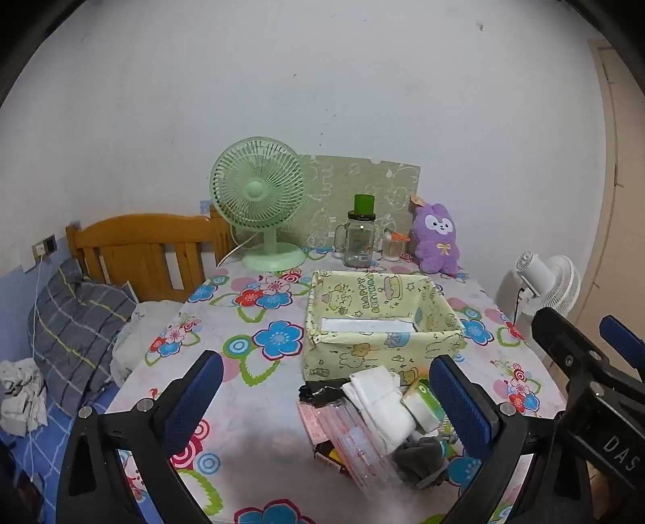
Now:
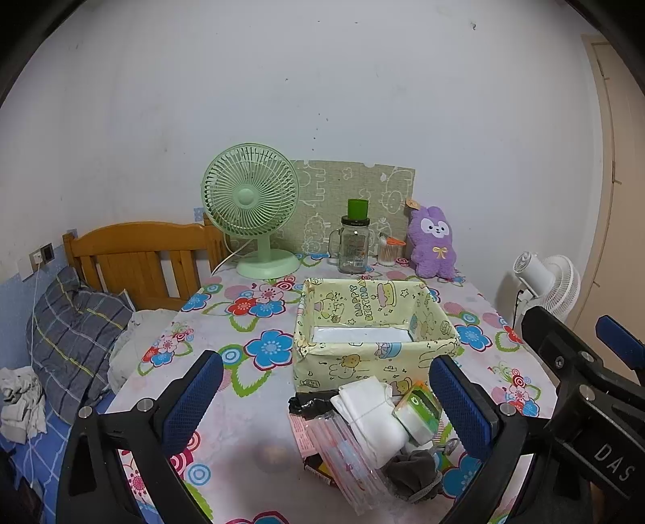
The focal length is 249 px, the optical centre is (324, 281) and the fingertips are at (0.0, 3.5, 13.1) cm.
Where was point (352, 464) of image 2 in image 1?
[363, 450]
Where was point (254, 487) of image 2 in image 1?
[265, 476]
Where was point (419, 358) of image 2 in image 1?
[426, 348]
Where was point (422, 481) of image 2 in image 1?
[430, 467]
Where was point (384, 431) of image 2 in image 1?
[393, 419]
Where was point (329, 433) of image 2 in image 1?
[341, 420]
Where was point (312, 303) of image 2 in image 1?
[320, 295]
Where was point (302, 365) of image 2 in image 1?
[313, 353]
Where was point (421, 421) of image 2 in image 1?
[428, 409]
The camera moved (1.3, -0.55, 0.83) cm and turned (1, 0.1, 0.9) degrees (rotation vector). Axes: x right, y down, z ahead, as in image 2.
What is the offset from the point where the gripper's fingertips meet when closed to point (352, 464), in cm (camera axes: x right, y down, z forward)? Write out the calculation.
Same point in image 1: (363, 450)
Lens distortion: too large to triangulate
Depth: about 17.4 cm
Right of the camera: about 2.4 cm
Down from the camera: about 16.1 cm
From the fingertips = (right, down, depth) - fingertips = (2.4, 16.1, 17.4) - (0.0, 3.5, 13.1) = (2.4, 12.6, 4.3) cm
Is that point where the fingertips would close? no
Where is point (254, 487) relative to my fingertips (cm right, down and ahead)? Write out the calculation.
Same point in image 1: (265, 476)
Lens distortion: too large to triangulate
Depth: about 18.1 cm
Right of the camera: about -7.2 cm
Down from the camera: about 21.1 cm
From the fingertips = (right, down, depth) - fingertips = (-7.2, 21.1, 18.1) - (0.0, 3.5, 13.1) = (-7.2, 17.6, 5.0) cm
Is that point where the fingertips would close? no
